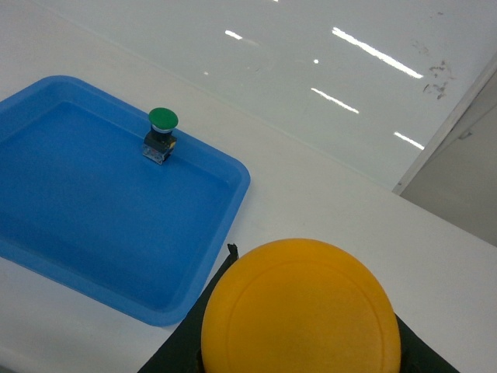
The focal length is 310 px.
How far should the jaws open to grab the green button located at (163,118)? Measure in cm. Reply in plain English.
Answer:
The real-world width of the green button located at (163,118) is close to 3.6 cm.
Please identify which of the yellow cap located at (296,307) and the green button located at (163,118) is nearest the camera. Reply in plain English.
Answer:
In the comparison between the yellow cap located at (296,307) and the green button located at (163,118), the closer to the camera is the yellow cap.
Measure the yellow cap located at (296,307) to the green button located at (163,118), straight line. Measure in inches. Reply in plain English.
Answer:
The yellow cap located at (296,307) and the green button located at (163,118) are 15.0 in apart.
